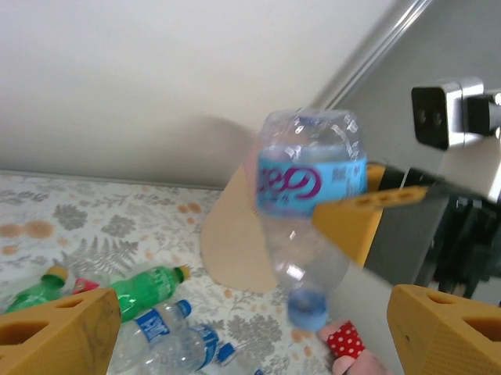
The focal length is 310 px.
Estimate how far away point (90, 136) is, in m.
0.643
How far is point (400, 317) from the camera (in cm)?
8.7
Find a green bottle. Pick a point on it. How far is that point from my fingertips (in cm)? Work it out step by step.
Where the fingertips would meet: at (253, 302), depth: about 9.3 cm
Green bottle: at (153, 285), depth: about 50.4 cm
Forward = object depth - fingertip depth = 50.4 - 9.3 = 41.1 cm
Right of the fingertips: about -15.5 cm
Down from the fingertips: about 12.6 cm
Total distance = sqrt(forward^2 + right^2 + down^2) = sqrt(41.1^2 + (-15.5)^2 + 12.6^2) = 45.7 cm
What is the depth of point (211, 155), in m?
0.890
